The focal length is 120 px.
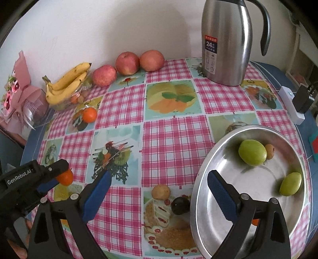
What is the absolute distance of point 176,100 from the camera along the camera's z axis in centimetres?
24.3

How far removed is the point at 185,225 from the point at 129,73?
15.22 inches

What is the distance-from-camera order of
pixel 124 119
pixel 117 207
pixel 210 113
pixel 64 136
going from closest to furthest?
pixel 117 207
pixel 210 113
pixel 124 119
pixel 64 136

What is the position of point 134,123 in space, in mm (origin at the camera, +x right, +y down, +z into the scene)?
(-48, -27, 238)

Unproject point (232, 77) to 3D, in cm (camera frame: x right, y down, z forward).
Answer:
(17.3, -14.0, 22.2)

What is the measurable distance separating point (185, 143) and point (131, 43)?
1.114 feet

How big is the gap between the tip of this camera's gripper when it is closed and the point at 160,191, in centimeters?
4.1

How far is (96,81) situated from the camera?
0.999 feet

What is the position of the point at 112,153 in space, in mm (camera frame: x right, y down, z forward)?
(-87, 31, 215)

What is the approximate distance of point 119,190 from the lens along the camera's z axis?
17.9cm

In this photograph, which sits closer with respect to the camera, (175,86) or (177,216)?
(177,216)

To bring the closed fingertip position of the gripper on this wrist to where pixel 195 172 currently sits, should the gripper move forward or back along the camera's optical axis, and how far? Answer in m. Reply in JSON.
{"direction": "forward", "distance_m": 0.043}

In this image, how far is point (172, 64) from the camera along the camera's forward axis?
0.322 meters

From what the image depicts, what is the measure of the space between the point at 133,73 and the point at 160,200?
1.119ft

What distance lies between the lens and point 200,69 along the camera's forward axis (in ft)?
0.964

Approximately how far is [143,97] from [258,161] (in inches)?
10.07

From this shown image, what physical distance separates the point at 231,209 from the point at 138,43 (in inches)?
16.74

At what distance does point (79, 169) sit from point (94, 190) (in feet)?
0.602

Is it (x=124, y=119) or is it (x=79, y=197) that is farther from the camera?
(x=124, y=119)

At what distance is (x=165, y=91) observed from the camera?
0.858ft

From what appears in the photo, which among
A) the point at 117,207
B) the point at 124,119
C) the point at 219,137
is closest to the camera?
the point at 117,207

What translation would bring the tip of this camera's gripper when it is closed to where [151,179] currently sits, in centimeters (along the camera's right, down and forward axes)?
(-1.3, 2.9, 5.1)

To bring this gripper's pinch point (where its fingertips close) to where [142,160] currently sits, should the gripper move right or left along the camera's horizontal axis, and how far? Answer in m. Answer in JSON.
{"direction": "left", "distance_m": 0.028}

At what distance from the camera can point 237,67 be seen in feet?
0.650

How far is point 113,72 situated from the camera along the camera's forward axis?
313mm

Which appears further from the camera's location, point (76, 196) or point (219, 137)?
point (219, 137)

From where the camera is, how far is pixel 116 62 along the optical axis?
0.996 ft
